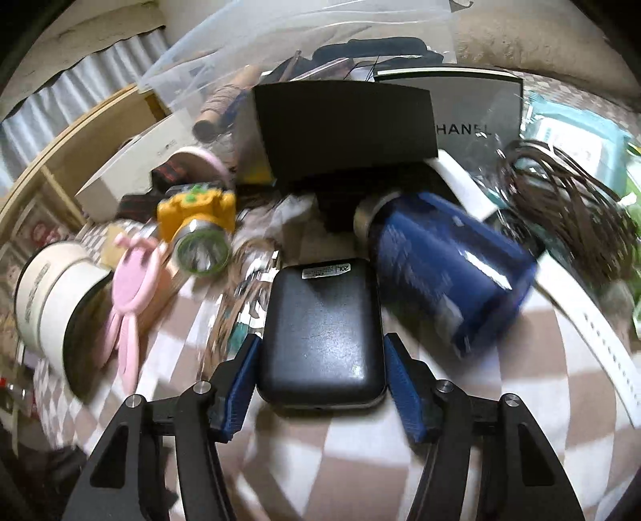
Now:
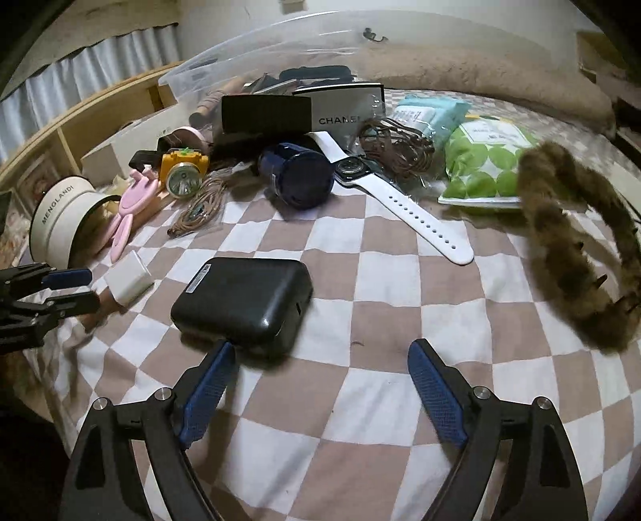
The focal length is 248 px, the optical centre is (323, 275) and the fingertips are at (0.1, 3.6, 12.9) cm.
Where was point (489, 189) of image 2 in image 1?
out of view
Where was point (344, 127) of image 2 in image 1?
[465, 142]
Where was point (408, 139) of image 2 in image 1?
[603, 207]
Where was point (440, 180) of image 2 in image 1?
[623, 280]
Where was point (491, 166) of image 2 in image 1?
out of view
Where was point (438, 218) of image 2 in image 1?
[632, 359]
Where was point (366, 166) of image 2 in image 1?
[535, 237]
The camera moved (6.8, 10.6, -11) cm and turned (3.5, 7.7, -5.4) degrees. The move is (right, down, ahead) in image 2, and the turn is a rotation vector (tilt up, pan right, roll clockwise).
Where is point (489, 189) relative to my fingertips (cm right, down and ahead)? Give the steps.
In image 1: out of view, so can't triangulate
Estimated depth: about 15.2 cm
Right of the camera: about 13.0 cm
Down from the camera: about -6.6 cm
From the fingertips = (right, down, depth) - fingertips = (13.0, -6.6, 15.2) - (0.1, 3.6, 12.9) = (12.9, -10.2, 2.3) cm
If I closed now, would that point be between the fingertips? no
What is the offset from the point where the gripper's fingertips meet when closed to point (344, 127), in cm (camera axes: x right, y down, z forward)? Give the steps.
In image 1: (465, 142)
Lens distortion: too large to triangulate
Estimated depth: about 27.4 cm
Right of the camera: about 2.7 cm
Down from the camera: about -18.8 cm
From the fingertips = (right, down, depth) - fingertips = (2.7, -18.8, 27.4) - (0.1, 3.6, 12.9) = (2.6, -22.4, 14.5) cm
If I closed now, would that point be between the fingertips? no
